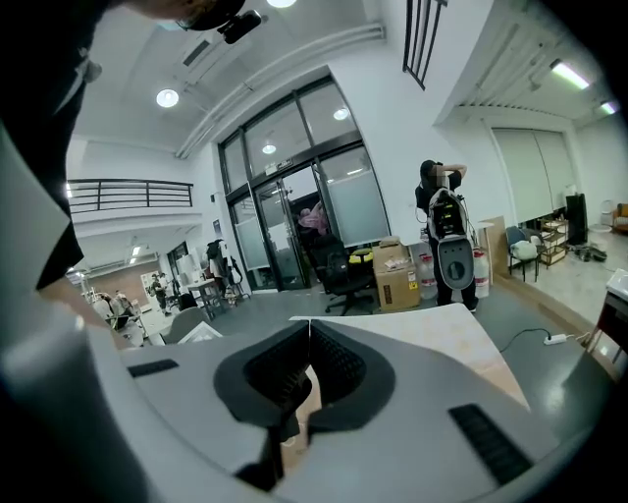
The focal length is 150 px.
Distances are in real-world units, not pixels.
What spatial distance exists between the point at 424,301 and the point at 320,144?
294.6 cm

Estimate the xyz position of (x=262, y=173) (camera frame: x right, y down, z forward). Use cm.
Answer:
(-110.0, -166.8, 291.1)

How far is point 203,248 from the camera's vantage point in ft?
12.349

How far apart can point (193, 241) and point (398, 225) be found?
5.701m

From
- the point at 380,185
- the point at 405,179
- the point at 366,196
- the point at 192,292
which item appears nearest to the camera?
the point at 405,179

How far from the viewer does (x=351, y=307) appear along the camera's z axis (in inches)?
72.72

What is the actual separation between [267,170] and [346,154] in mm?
1666

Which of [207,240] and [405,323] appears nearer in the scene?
[405,323]

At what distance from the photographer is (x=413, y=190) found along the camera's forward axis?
1800 mm

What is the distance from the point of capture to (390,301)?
5.140 feet

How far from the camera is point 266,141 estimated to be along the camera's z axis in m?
2.861

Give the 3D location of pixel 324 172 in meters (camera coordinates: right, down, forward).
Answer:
(0.206, -1.445, 2.558)

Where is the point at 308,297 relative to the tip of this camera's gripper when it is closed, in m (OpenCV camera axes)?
(-0.079, 0.823, 2.579)

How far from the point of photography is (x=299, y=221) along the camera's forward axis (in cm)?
297.0

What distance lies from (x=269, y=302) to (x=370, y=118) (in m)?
3.817

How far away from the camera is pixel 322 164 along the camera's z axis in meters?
2.542

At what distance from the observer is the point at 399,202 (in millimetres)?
1926

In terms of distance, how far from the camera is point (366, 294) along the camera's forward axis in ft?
7.030

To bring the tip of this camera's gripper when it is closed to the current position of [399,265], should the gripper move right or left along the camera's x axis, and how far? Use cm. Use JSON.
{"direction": "right", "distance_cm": 104.7}

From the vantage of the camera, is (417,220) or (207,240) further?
(207,240)

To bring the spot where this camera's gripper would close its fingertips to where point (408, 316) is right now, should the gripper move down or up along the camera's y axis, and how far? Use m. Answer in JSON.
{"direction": "down", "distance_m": 0.162}

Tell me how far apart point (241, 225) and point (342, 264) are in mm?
2925

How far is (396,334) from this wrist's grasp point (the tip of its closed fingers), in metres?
0.401

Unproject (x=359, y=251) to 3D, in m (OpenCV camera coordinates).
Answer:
(0.806, 0.014, 2.500)

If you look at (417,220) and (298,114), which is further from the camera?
(298,114)

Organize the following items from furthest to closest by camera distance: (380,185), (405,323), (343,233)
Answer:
1. (343,233)
2. (380,185)
3. (405,323)

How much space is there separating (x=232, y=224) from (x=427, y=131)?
177.18 inches
